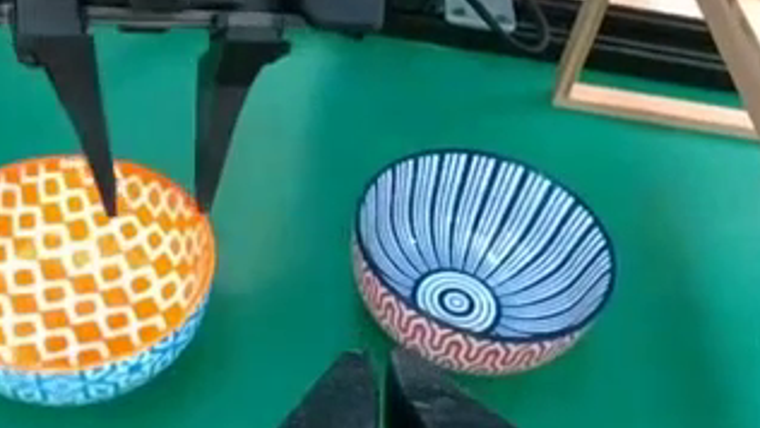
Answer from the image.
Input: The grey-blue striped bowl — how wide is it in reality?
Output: 119 millimetres.
